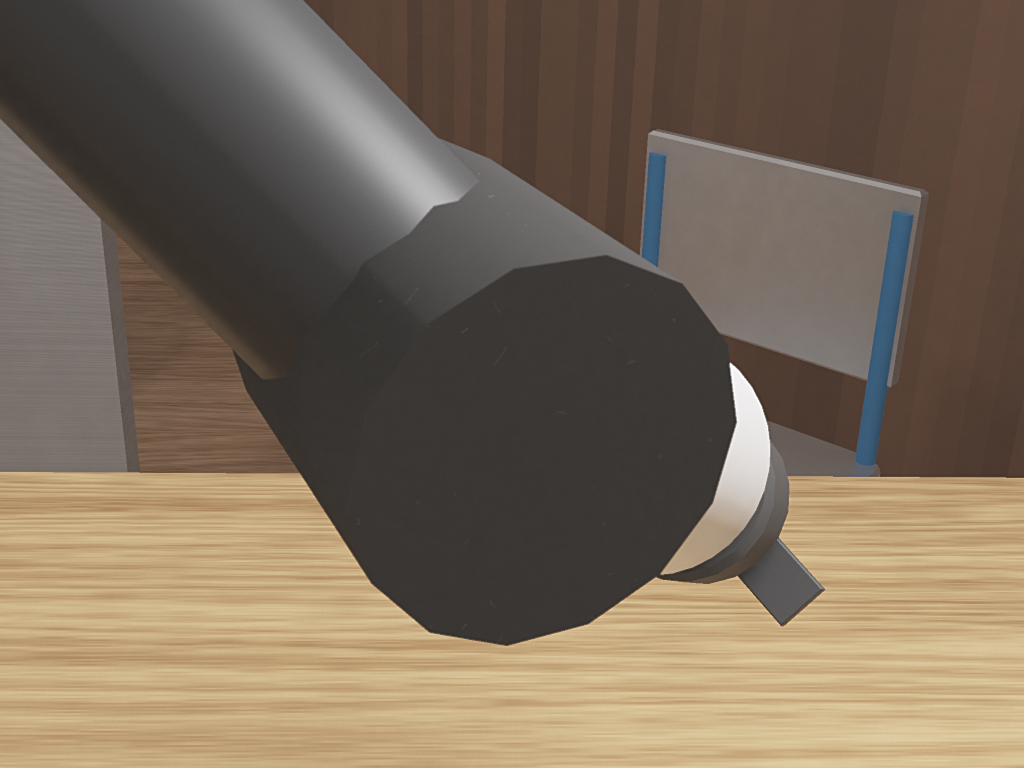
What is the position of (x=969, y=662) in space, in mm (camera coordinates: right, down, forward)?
(252, 154, 750)

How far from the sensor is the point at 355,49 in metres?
3.397

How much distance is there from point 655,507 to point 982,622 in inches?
23.42

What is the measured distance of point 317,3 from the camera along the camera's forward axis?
3.434 meters

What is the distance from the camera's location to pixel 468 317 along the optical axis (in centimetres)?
22.1

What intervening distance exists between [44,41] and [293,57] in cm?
4.3

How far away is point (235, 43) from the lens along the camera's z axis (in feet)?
0.796

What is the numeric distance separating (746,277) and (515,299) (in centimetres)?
173.5

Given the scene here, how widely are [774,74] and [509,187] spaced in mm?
2512

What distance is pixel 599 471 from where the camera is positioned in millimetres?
246

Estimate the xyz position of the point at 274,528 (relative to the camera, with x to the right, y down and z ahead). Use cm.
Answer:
(-15.0, 9.1, 85.8)

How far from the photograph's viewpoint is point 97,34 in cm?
23.9

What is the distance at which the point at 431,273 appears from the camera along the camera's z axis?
23.0cm

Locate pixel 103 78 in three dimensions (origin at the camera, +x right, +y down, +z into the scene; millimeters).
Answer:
(-72, -54, 241)

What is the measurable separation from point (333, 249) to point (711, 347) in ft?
0.230

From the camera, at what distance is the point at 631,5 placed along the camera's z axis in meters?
2.823

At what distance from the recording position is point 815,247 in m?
1.834

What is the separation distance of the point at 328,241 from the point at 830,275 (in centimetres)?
166.0
